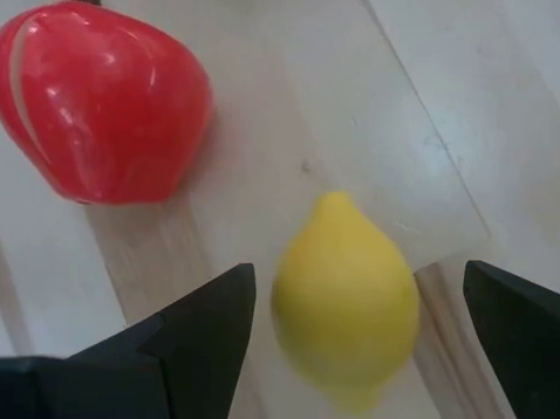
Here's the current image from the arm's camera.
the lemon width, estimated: 4.6 cm
